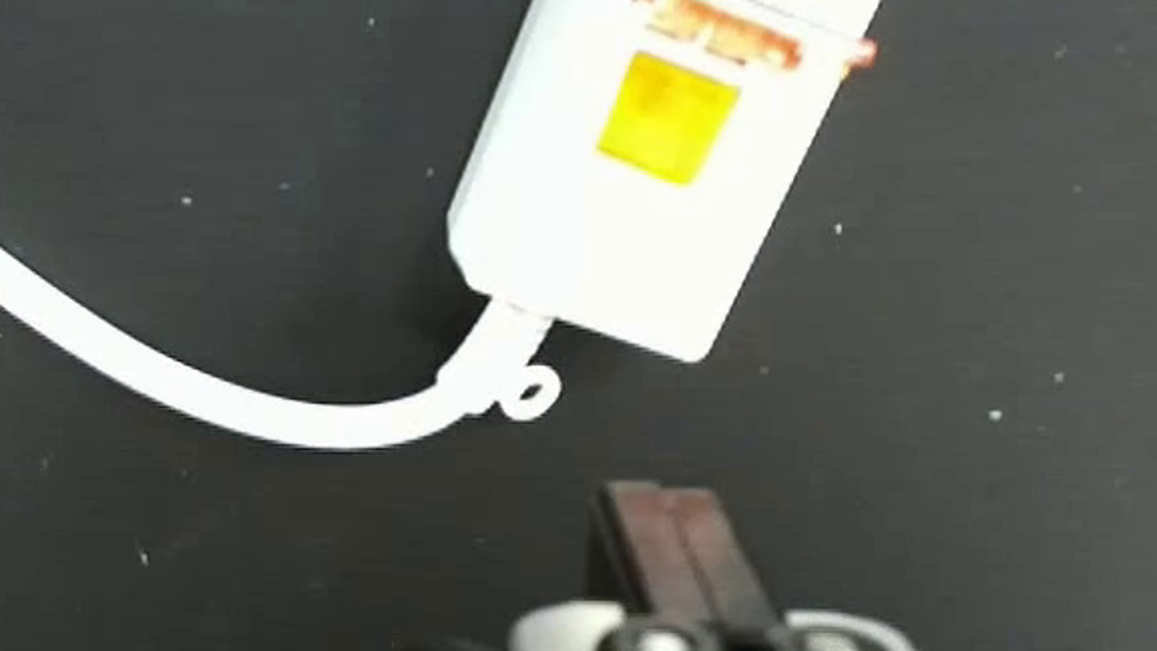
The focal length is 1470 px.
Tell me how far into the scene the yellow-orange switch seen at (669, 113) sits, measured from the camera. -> 26 cm
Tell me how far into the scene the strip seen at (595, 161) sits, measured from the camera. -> 26 cm
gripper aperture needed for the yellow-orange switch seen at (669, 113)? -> 2 cm
